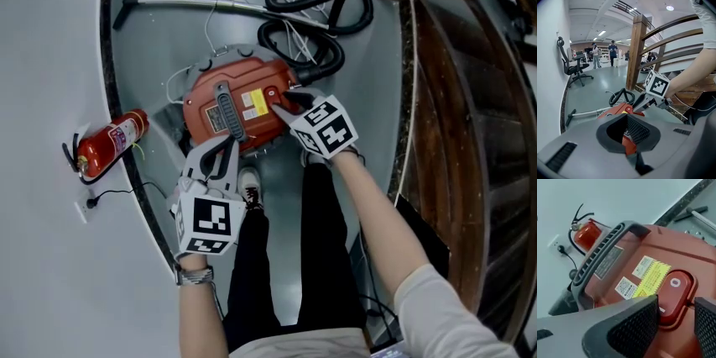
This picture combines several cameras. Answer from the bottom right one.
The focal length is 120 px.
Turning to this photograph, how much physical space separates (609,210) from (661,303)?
0.676 meters

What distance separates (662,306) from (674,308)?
1.2 cm

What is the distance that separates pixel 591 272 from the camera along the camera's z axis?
0.537 ft

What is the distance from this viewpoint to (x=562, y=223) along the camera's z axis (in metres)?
0.640

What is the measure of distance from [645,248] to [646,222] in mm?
678

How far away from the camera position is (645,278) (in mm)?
152

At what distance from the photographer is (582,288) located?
16.3cm

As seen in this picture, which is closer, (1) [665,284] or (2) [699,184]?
(1) [665,284]

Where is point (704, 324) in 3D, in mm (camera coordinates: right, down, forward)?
(52, 45, 80)

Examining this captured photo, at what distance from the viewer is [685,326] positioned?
0.347 ft

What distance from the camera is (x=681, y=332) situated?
106mm

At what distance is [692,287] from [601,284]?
0.433ft

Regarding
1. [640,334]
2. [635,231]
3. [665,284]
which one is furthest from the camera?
[635,231]

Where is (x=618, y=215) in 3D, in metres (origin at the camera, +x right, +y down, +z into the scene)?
(-0.061, -0.300, 0.711)

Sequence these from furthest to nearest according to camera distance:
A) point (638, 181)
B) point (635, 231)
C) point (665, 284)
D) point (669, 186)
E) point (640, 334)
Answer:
1. point (669, 186)
2. point (638, 181)
3. point (635, 231)
4. point (665, 284)
5. point (640, 334)

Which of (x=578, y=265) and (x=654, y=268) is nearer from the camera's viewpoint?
(x=654, y=268)

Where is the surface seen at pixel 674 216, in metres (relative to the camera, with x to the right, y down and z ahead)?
(0.341, -0.383, 0.827)

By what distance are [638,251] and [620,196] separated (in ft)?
2.001

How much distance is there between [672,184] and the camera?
2.284 ft

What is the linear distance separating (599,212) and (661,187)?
42.9cm

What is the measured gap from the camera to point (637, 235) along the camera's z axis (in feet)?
0.618

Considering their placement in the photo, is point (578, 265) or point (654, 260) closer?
point (654, 260)

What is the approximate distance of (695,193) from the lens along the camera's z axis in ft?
2.561
